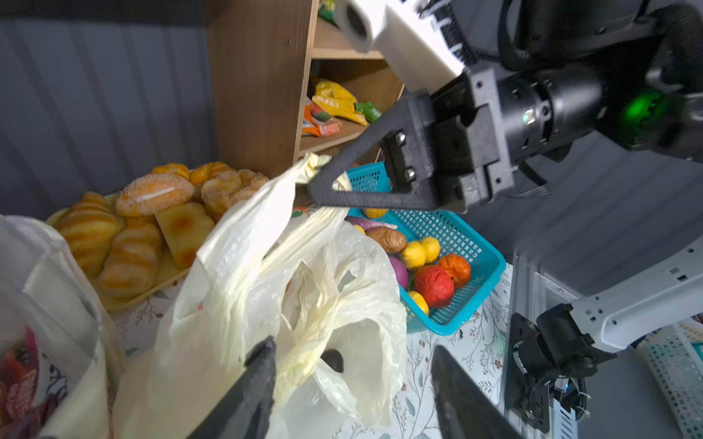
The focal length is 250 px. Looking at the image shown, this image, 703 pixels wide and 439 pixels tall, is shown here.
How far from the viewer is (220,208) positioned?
422mm

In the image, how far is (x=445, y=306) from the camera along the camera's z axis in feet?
1.52

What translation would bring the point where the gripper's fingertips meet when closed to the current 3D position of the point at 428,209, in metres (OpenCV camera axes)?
(0.049, -0.057, 0.061)

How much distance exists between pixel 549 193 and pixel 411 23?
2.091 ft

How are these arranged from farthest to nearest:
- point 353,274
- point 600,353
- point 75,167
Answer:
1. point 75,167
2. point 600,353
3. point 353,274

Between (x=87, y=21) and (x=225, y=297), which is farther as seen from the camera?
(x=87, y=21)

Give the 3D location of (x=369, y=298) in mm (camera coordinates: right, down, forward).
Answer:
(18, 71, 239)

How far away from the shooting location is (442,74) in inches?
5.80

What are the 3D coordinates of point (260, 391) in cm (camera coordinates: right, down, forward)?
(-2.9, 5.1, 7.8)

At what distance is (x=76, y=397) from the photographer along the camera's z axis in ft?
0.41

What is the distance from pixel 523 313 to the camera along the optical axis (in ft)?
1.85

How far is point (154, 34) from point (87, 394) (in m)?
0.48

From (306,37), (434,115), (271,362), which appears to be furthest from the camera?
(306,37)

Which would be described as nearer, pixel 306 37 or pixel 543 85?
pixel 543 85

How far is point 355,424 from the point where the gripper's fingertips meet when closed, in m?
0.33

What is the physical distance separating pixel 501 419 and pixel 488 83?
0.13m

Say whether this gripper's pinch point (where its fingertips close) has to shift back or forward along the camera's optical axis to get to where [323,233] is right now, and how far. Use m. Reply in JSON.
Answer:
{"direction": "forward", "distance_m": 0.067}

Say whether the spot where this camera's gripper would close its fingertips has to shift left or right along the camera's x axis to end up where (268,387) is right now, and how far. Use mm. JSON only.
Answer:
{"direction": "left", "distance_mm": 28}

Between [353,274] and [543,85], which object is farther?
[353,274]

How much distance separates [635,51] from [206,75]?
60.2 cm

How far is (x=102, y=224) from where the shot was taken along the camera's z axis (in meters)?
0.38

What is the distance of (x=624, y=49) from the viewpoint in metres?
0.15

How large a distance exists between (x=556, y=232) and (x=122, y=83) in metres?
0.94

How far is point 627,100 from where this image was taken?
0.505 ft

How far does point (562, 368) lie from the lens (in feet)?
1.27

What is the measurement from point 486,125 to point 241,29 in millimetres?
432

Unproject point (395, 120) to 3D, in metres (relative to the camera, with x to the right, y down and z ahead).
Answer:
(0.026, -0.055, 0.145)
